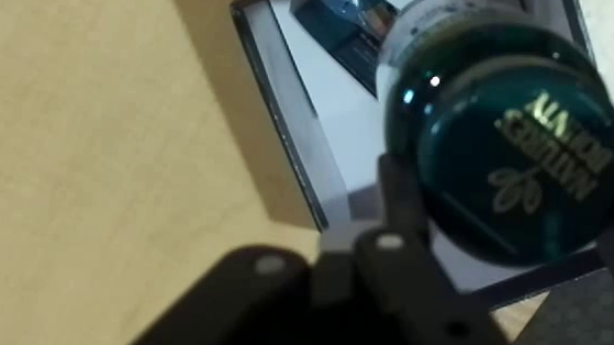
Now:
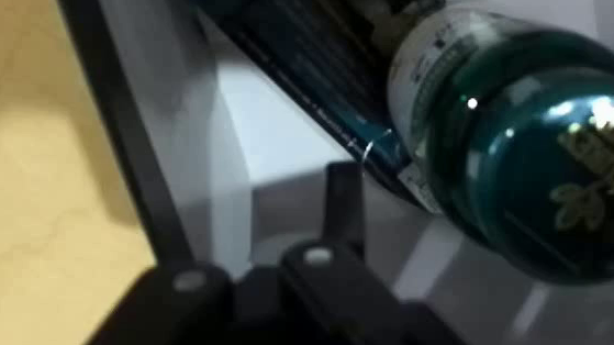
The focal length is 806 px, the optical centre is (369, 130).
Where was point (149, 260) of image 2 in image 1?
[279, 238]
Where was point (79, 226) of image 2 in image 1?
[238, 215]
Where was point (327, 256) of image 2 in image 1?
on the gripper
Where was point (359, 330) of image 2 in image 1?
on the gripper
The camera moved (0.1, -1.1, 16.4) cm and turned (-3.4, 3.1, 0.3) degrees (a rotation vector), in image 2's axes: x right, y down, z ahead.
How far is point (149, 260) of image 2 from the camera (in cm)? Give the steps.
Match in image 1: (279, 238)
Lens distortion: small
With the camera's turn undone = (279, 238) rotated by (3.4, -3.1, -0.3) degrees = (236, 191)
Shift in x = 236 - 149 = 87 px
Pixels from centre = 236 - 369 = -133 px
Depth = (focal length · move right - pixels from centre · move ahead) / shift = (806 · 0.1 - (-133) · 16.4) / 87 = (80.6 - (-2181.2)) / 87 = 2261.8 / 87 = 26.0 cm
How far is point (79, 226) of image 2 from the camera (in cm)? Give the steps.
Match in image 1: (238, 215)
Lens distortion: small
With the camera's turn undone = (238, 215) rotated by (3.4, -3.1, -0.3) degrees = (194, 168)
Shift in x = 194 - 79 = 115 px
Pixels from centre = 194 - 369 = -175 px
Depth = (focal length · move right - pixels from centre · move ahead) / shift = (806 · 0.1 - (-175) · 16.4) / 115 = (80.6 - (-2870)) / 115 = 2950.6 / 115 = 25.7 cm
